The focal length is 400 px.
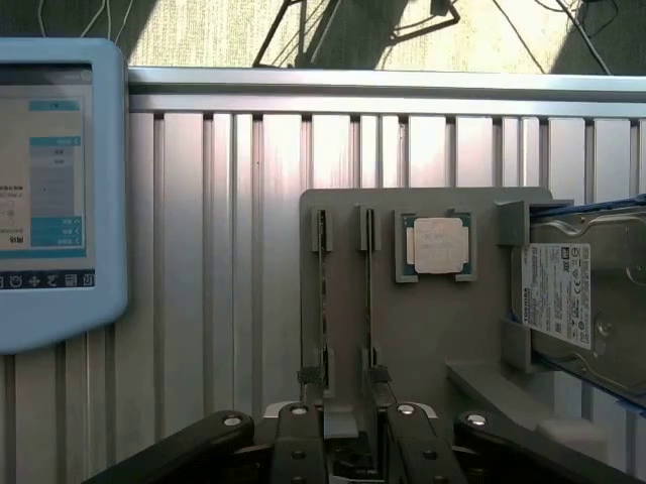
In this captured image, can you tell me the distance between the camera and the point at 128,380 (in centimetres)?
31.7

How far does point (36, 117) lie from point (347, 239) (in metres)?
0.25

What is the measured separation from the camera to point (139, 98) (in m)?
0.32

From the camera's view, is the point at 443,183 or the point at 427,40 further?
the point at 427,40

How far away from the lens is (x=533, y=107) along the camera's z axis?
33.1cm

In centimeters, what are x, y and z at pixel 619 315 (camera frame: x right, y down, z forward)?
(15.6, 3.6, 20.6)

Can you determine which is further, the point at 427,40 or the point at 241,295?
the point at 427,40

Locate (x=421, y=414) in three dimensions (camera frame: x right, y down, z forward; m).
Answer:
(0.026, 0.044, 0.102)

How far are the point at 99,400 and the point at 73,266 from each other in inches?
4.53

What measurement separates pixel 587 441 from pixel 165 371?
284 mm

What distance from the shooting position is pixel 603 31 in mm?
1186

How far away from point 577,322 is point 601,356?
0.93 inches

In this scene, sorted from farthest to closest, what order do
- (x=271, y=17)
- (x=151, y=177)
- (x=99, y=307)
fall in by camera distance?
(x=271, y=17) → (x=151, y=177) → (x=99, y=307)

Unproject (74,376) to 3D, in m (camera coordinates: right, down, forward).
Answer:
(-0.199, 0.104, 0.316)

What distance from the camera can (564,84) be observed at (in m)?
0.33

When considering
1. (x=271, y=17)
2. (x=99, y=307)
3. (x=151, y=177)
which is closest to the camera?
(x=99, y=307)

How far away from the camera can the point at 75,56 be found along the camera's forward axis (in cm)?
28.4

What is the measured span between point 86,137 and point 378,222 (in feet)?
0.73

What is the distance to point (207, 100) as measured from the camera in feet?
1.05

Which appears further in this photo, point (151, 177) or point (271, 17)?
point (271, 17)

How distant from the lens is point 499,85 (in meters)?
0.33

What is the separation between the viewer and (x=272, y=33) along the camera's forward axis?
1.11 m

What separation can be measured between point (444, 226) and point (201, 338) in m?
0.21
